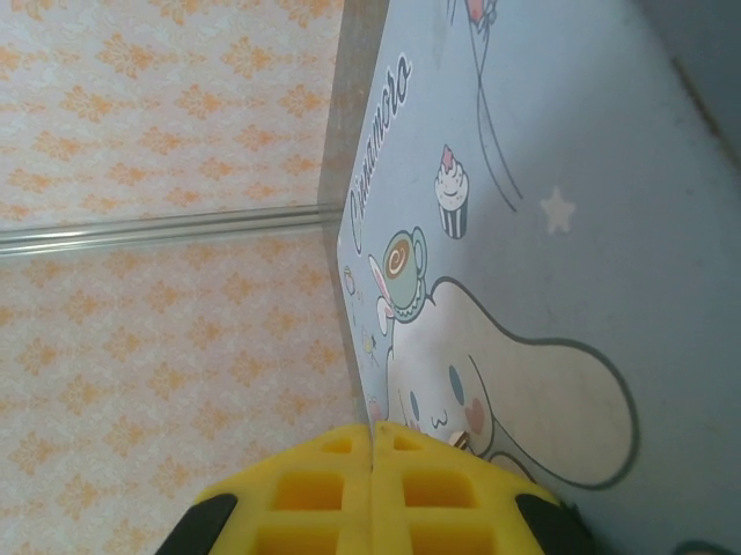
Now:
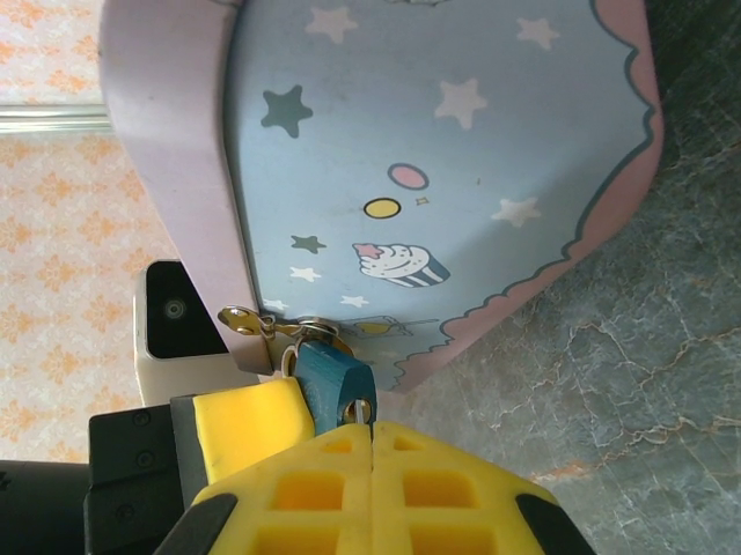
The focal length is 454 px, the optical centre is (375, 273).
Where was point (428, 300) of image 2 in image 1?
moved
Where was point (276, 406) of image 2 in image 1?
out of view
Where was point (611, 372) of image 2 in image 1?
out of view
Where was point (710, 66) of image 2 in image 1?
out of view
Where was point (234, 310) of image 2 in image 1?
out of view
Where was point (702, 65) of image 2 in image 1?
out of view
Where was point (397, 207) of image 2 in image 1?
moved
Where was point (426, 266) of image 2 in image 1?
moved
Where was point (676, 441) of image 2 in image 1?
out of view
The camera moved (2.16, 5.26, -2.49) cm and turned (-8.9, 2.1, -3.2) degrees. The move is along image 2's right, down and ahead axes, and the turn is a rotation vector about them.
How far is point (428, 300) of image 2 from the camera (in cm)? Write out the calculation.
Same point in image 1: it moved, so can't triangulate
Depth by eye ≈ 10.4 cm
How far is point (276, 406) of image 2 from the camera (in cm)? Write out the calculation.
Same point in image 1: out of view, so can't triangulate
Depth by eye ≈ 12.1 cm
